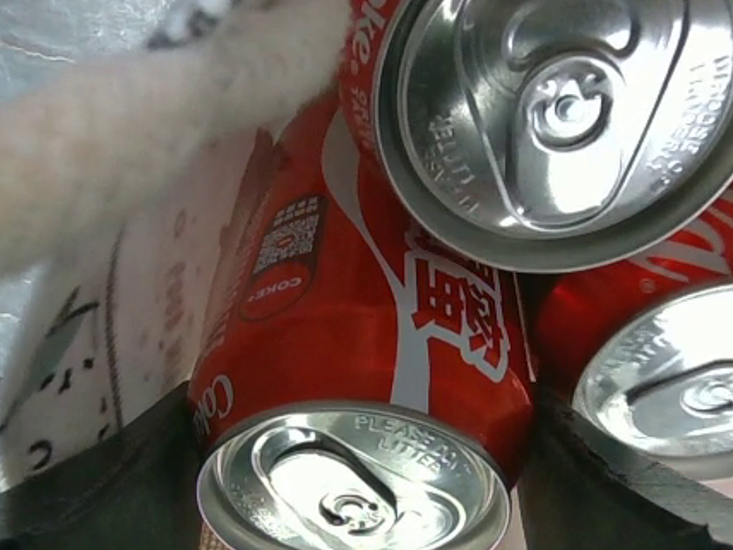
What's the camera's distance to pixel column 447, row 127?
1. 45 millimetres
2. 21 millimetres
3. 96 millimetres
3. 96 millimetres
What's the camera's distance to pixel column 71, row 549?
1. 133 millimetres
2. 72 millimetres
2. 72 millimetres
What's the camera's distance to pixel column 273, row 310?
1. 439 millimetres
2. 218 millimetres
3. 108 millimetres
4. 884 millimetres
3. 108 millimetres
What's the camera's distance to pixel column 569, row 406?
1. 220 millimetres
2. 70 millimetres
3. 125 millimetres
3. 125 millimetres
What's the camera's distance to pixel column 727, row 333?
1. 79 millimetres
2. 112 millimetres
2. 112 millimetres
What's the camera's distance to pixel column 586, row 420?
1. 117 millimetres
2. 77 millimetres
1. 117 millimetres
